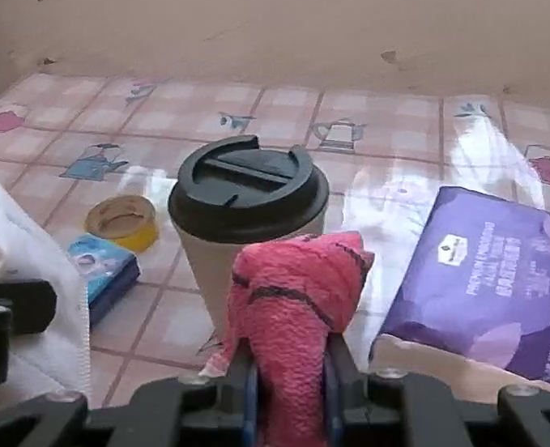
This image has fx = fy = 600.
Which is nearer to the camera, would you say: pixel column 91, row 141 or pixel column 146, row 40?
pixel column 91, row 141
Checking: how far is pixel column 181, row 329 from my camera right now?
approximately 40.6 centimeters
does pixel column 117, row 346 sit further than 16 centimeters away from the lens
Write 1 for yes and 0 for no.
1
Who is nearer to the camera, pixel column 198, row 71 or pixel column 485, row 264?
pixel column 485, row 264
